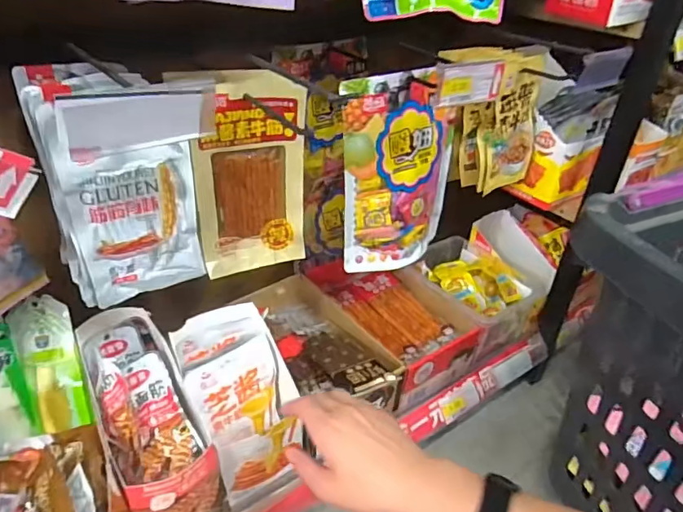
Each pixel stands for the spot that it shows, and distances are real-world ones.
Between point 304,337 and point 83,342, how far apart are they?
0.950ft

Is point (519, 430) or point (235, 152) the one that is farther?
point (519, 430)

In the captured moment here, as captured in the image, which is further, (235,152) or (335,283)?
(335,283)

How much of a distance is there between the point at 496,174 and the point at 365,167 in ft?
0.755

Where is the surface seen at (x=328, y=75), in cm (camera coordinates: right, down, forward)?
(-1.8, -25.9, 72.5)

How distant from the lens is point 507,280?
835 mm

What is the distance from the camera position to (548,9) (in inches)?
28.00

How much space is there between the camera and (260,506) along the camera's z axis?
592mm

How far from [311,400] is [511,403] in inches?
22.95

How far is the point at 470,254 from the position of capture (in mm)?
907

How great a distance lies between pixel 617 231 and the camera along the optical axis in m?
0.496

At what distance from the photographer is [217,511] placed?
21.52 inches

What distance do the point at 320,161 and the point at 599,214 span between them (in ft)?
1.351

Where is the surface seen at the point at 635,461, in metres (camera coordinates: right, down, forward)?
(0.329, 0.230, 0.565)

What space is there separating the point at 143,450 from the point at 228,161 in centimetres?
32.4

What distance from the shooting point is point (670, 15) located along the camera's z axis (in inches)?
24.70

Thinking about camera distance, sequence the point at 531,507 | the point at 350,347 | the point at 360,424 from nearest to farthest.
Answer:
1. the point at 531,507
2. the point at 360,424
3. the point at 350,347

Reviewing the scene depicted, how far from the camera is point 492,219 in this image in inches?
38.31

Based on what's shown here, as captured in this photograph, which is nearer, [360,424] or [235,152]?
[360,424]

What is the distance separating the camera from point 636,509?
593 mm

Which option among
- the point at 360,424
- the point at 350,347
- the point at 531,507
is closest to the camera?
the point at 531,507

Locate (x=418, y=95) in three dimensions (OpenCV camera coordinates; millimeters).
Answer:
(93, -194, 612)

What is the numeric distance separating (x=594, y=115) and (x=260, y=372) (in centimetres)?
57.7
